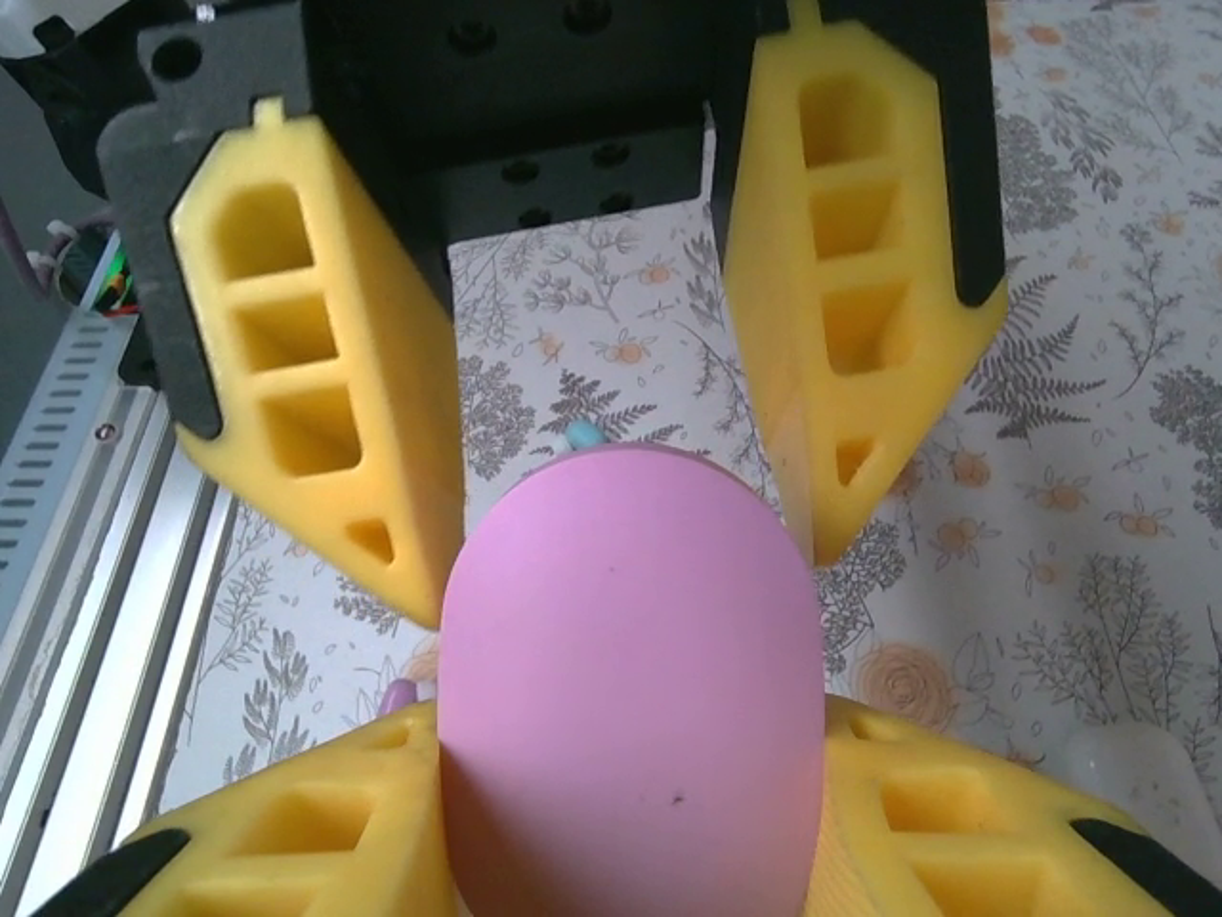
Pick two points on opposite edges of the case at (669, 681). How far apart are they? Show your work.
True span: about 3.9 cm
Edges: (438, 681), (821, 681)
Span in pixels = 821 - 438 = 383 px
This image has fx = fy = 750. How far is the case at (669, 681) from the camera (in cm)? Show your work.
Distance = focal length * true span / span in pixels = 750 * 3.9 / 383 = 7.6 cm
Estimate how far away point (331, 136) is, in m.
0.086
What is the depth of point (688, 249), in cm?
43.9
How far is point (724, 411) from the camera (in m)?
0.383
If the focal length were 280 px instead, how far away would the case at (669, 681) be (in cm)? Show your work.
Distance = focal length * true span / span in pixels = 280 * 3.9 / 383 = 2.9 cm
